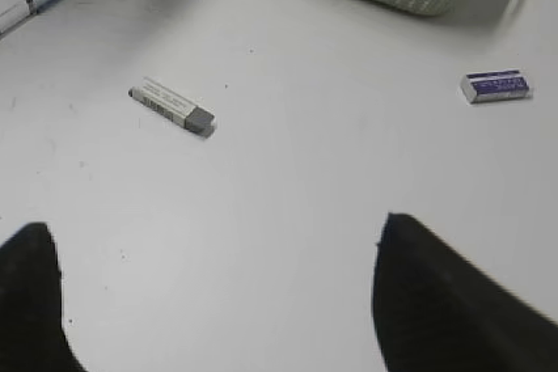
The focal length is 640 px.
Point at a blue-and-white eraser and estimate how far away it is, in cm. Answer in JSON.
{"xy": [508, 84], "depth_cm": 45.9}
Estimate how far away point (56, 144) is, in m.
0.405
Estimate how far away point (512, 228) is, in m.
0.395
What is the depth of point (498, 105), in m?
0.459
